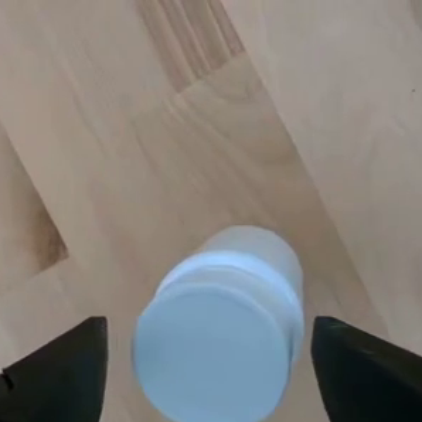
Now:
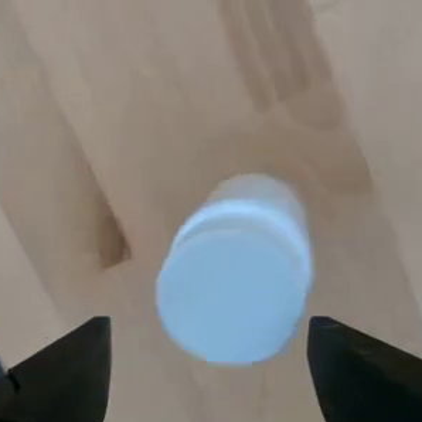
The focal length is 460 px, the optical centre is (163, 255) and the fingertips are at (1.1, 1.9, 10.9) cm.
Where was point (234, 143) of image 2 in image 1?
[157, 127]
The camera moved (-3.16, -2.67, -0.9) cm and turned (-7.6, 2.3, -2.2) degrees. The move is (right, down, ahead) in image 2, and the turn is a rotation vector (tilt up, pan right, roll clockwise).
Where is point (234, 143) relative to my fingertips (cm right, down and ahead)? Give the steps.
Same point in image 1: (157, 127)
Lens distortion: small
Without the rotation = (157, 127) rotated by (7.6, -2.3, 2.2) degrees = (144, 58)
Parallax in x = 144 - 234 = -90 px
Pixels from centre = 144 - 163 = -19 px
Depth = (focal length * move right - pixels from centre * move ahead) / parallax = (460 * (-3.16) - (-19) * (-0.9)) / (-90) = (-1453.6 - 17.1) / (-90) = -1470.7 / (-90) = 16.3 cm
Right of the camera = (x - centre x) * depth / focal length = (234 - 163) * 16.3 / 460 = 2.5 cm
Down from the camera = (y - centre y) * depth / focal length = (143 - 255) * 16.3 / 460 = -4.0 cm
From the fingertips = (right, down, depth) - fingertips = (2.5, -4.0, 16.3) - (1.1, 1.9, 10.9) = (1.4, -5.9, 5.4) cm
Between the fingers? no
